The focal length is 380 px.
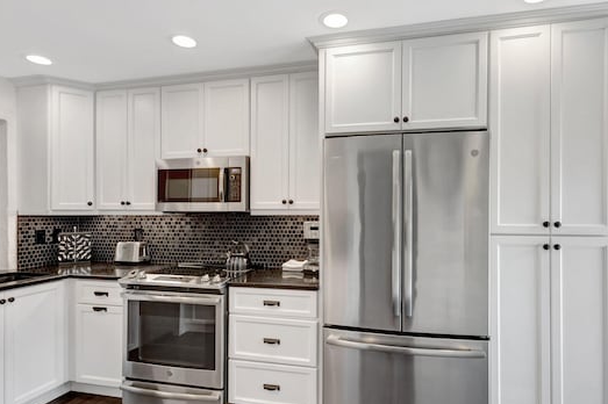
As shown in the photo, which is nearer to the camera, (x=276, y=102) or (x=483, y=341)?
(x=483, y=341)

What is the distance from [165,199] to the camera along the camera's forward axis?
10.2 feet

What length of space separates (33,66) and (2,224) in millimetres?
1306

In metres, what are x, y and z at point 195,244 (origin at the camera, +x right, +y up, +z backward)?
(-0.95, -0.38, -3.44)

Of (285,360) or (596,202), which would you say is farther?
(285,360)

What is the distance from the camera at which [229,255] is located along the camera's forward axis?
3029 millimetres

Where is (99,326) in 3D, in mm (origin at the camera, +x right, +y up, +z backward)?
(-1518, -933, -2957)

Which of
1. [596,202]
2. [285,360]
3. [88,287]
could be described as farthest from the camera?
[88,287]

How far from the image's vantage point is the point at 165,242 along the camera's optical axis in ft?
11.6

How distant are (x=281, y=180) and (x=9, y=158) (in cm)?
229

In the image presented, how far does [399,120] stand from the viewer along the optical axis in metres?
2.22

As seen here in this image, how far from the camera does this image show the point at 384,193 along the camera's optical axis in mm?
2194

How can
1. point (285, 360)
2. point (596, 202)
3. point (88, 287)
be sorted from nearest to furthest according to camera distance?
point (596, 202)
point (285, 360)
point (88, 287)

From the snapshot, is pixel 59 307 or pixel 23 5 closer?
pixel 23 5

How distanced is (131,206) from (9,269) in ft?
3.54

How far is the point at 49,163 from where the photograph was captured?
327 centimetres

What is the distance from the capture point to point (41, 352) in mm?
2844

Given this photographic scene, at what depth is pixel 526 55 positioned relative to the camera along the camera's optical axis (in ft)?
6.66

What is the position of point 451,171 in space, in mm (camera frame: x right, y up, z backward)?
(831, 172, -2087)

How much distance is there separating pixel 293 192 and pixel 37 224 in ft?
7.69

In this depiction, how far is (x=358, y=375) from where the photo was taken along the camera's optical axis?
223 cm

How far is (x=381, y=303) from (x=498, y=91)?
1375 mm

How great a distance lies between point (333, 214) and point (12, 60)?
8.53 ft
